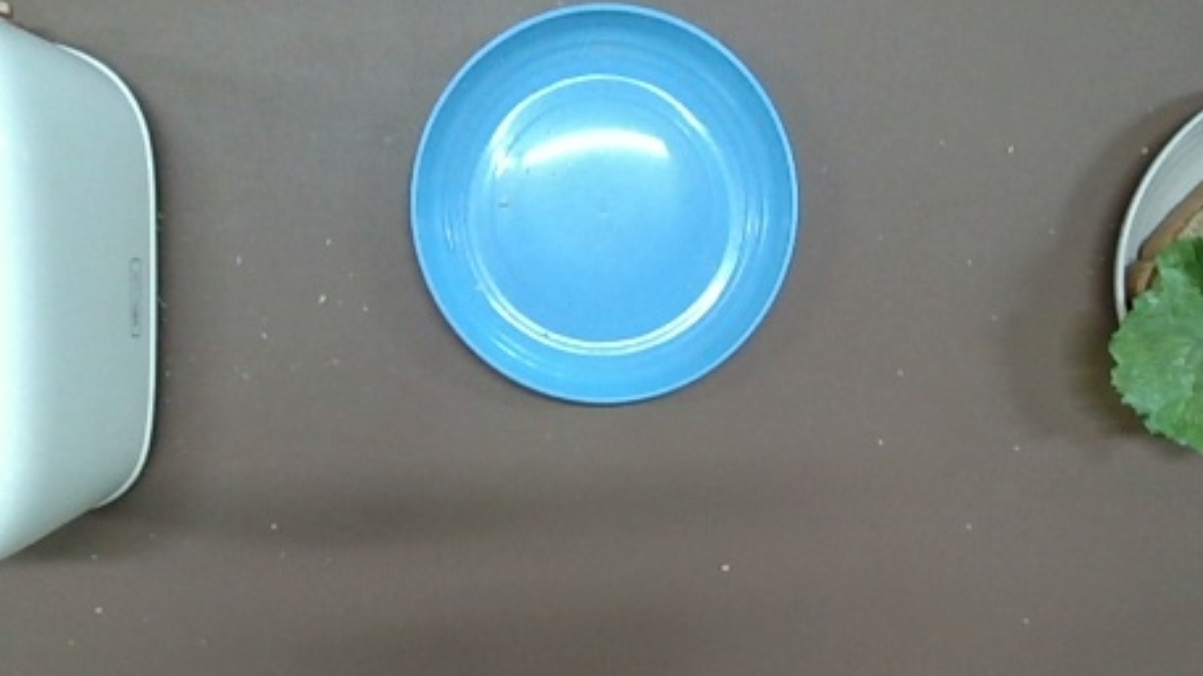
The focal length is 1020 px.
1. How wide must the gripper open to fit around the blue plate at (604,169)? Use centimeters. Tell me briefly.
Just about 19.7 cm.
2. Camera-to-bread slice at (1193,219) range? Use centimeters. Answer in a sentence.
The bread slice at (1193,219) sits about 54.8 cm away.
